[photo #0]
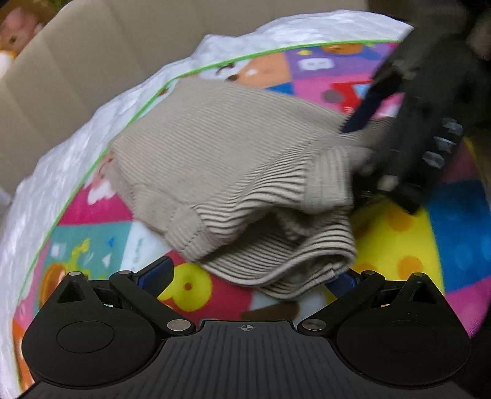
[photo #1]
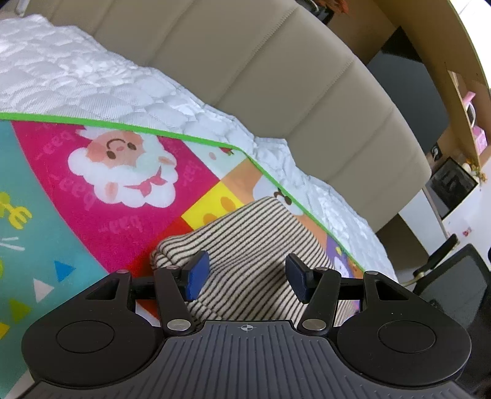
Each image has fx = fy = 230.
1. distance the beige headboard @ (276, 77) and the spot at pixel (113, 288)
491 mm.
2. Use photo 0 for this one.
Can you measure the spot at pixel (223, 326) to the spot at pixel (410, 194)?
95 mm.
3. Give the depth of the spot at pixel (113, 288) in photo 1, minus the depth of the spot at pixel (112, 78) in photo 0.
-373 mm.
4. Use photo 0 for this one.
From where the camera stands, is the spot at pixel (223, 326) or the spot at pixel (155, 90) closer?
The spot at pixel (223, 326).
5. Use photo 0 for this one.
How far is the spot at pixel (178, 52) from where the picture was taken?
467 mm.
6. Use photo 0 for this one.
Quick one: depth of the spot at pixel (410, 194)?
86 mm.
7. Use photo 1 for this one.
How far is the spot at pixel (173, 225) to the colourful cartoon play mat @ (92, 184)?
80 mm.
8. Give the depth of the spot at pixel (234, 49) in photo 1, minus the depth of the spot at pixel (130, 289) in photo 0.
324 mm.
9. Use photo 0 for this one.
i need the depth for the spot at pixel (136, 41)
408 mm.
